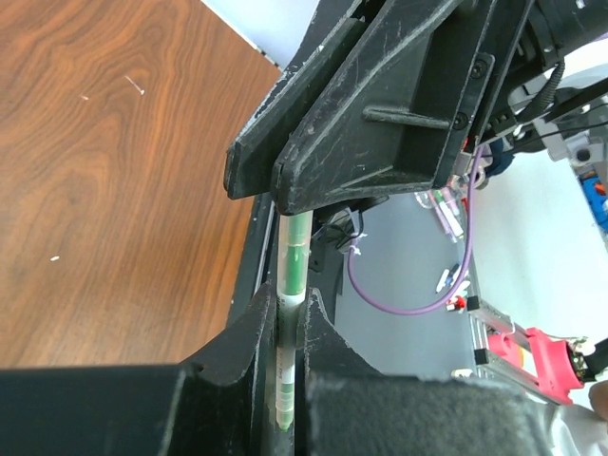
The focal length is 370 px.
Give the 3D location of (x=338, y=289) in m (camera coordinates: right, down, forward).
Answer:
(0.039, 0.080, 0.509)

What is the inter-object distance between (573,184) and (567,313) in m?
0.846

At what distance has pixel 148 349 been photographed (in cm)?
31.2

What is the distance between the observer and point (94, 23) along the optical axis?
392mm

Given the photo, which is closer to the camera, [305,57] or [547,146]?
[305,57]

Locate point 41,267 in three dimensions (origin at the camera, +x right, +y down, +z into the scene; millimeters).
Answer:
(-205, 28, 279)

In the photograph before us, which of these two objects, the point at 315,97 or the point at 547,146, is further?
the point at 547,146

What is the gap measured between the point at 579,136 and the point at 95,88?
2.639ft

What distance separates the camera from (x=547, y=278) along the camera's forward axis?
7.148 feet

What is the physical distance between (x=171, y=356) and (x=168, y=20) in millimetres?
417

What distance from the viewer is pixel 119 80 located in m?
0.388

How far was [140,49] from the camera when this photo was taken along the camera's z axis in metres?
0.423

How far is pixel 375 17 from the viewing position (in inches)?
4.02

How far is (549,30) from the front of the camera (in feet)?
0.574

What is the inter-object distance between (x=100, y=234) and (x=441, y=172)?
0.967 feet

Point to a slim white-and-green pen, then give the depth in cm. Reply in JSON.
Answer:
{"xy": [295, 261], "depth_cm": 12.0}

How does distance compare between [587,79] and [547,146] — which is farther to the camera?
[547,146]

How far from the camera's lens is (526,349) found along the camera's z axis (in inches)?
35.42
